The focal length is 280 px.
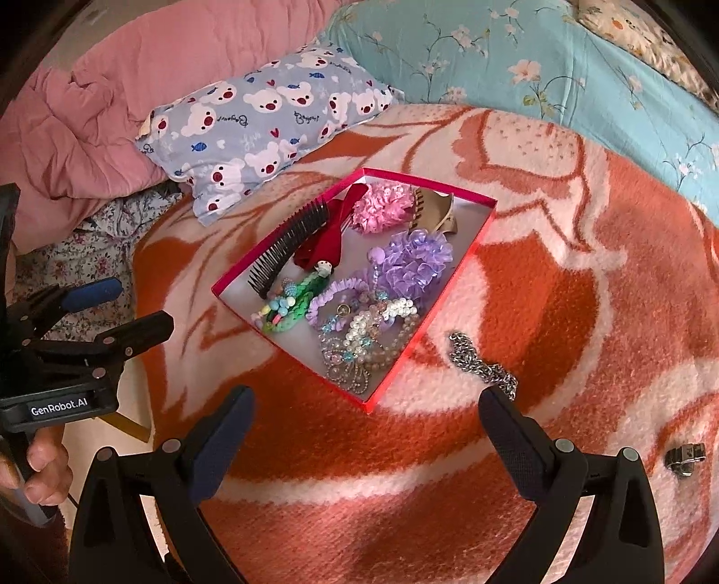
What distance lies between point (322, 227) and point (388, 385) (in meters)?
0.204

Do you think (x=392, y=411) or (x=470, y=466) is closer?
(x=470, y=466)

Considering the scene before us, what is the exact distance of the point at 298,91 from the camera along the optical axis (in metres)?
0.420

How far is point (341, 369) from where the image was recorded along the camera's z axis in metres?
0.220

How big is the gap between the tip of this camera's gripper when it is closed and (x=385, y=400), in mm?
87

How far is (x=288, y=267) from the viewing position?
312 mm

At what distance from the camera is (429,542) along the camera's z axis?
0.128 m

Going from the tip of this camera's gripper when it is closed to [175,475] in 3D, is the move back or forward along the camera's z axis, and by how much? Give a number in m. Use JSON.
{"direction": "back", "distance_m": 0.077}

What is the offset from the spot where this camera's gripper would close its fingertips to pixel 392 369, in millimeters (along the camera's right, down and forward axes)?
(18, 6, 61)

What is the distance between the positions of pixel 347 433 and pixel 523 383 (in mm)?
151

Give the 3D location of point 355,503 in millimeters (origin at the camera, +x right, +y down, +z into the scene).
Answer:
(-7, 134, 156)

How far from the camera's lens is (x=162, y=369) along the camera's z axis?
291 millimetres

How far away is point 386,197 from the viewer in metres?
0.321

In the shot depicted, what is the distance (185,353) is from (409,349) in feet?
0.824

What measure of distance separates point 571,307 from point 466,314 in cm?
12.5

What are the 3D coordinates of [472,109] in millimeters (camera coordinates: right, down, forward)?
(223, -412, 432)

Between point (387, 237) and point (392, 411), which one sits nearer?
point (392, 411)

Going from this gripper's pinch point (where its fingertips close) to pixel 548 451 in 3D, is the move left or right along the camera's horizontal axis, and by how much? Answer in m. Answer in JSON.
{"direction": "right", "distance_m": 0.055}

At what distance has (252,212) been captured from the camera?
0.418 metres

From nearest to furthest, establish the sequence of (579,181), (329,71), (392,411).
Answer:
(392,411)
(579,181)
(329,71)

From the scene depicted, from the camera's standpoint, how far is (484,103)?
42.5cm

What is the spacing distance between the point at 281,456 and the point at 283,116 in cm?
54.4

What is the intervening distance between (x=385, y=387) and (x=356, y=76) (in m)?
0.663

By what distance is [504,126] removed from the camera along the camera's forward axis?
1.300 feet

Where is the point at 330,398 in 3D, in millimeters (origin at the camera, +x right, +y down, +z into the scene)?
(-27, 72, 214)

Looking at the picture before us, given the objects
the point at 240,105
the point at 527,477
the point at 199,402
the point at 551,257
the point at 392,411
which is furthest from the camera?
the point at 240,105
